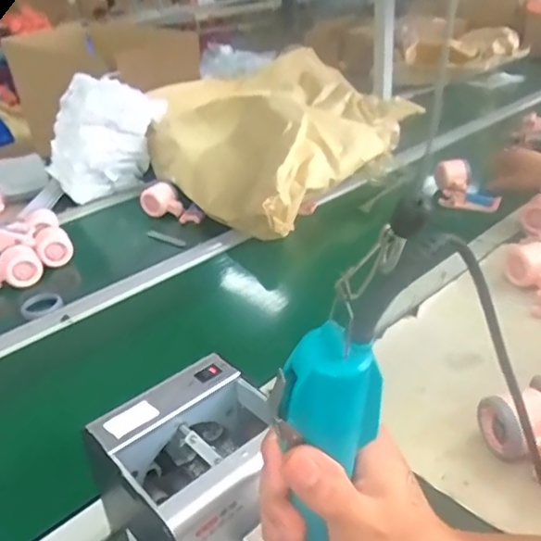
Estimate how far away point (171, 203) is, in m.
1.069
